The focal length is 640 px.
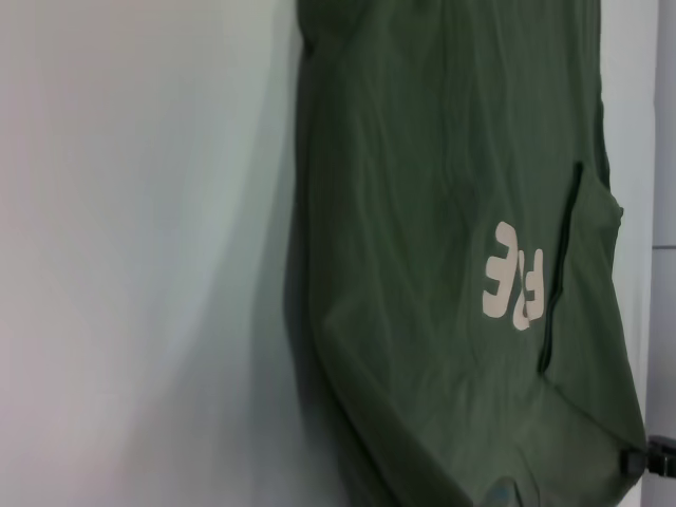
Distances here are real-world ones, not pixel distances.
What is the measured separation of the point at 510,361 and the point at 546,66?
0.204m

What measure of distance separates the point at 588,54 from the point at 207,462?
1.574ft

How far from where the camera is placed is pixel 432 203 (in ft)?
0.900

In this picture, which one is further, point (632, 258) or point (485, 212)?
point (632, 258)

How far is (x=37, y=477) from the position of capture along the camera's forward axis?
13.4cm

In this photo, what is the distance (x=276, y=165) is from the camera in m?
0.201

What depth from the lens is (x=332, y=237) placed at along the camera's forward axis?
0.206 m

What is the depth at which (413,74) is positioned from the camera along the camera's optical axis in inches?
10.06

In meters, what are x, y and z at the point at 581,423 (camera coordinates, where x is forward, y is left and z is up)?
(0.498, -0.192, -0.127)

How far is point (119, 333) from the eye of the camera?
0.151 meters

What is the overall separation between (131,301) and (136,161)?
0.034 metres

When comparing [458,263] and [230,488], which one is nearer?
[230,488]

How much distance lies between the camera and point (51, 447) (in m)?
0.137

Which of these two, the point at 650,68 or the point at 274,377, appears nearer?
the point at 274,377

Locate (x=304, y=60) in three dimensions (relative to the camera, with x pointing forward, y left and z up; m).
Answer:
(0.213, 0.009, 0.065)

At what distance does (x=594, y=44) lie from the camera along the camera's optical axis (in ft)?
1.795

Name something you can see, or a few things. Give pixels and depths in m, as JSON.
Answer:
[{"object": "shirt", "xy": [444, 212], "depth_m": 0.283}]
